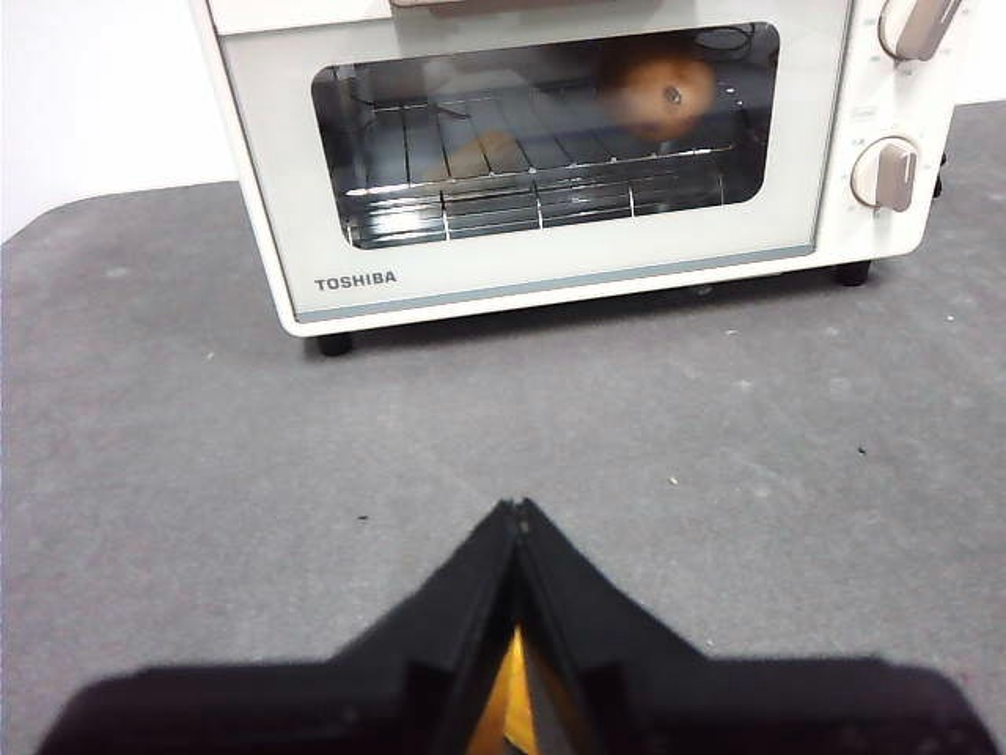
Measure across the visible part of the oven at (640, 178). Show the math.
Real span ~ 35.9 cm
Endpoints: (239, 178), (939, 178)
Span in the image = 939 - 239 = 700 px
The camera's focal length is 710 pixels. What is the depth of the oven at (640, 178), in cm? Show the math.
Distance = focal length * real span / span in the image = 710 * 35.9 / 700 = 36.4 cm
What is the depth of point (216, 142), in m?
0.725
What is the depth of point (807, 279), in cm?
45.4
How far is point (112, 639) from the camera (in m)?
0.266
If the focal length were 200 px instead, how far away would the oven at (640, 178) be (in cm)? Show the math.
Distance = focal length * real span / span in the image = 200 * 35.9 / 700 = 10.3 cm
